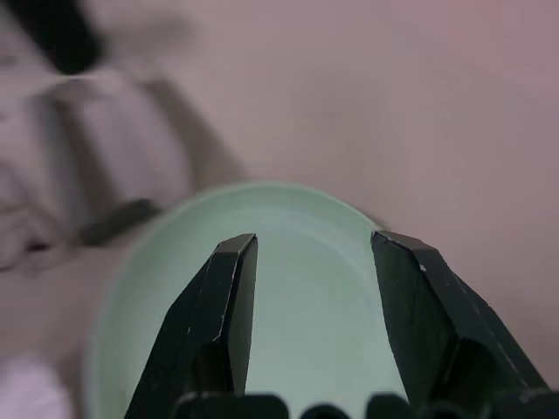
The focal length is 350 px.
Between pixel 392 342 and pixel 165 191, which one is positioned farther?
pixel 165 191

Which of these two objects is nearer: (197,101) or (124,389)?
(124,389)

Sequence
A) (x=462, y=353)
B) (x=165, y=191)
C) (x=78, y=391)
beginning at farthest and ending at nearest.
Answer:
(x=165, y=191) > (x=78, y=391) > (x=462, y=353)

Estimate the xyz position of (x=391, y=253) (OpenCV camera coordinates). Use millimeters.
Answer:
(29, 11, 87)

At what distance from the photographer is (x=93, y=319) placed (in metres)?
0.182

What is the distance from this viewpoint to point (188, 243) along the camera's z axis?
20.6 centimetres

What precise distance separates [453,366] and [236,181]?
19.1 centimetres

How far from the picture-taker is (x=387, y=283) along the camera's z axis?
88mm

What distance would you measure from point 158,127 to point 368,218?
0.166 meters

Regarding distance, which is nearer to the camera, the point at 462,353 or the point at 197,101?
the point at 462,353

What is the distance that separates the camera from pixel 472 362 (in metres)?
0.061

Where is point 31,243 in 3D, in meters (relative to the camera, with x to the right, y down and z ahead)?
(-0.151, 0.020, 0.207)

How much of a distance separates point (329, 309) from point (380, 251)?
0.119 metres

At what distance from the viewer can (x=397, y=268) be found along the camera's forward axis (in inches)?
3.24

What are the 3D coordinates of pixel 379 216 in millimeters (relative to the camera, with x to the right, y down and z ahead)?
(69, 4, 228)

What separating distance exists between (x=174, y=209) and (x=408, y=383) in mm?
181

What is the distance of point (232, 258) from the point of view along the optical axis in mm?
77

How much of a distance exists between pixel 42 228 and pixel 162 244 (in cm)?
8.2

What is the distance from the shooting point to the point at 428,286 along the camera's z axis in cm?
6.8

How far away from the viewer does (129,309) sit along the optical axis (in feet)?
0.605

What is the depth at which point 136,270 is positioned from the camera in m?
0.191

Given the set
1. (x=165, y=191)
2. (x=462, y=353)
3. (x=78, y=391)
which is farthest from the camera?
(x=165, y=191)
